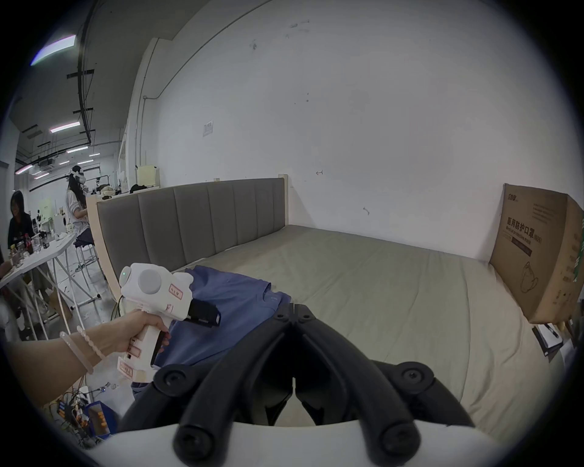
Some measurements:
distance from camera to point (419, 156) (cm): 75.3
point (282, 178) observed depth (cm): 121.6
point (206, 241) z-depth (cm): 77.5
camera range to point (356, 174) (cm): 100.3
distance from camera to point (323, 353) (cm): 6.2
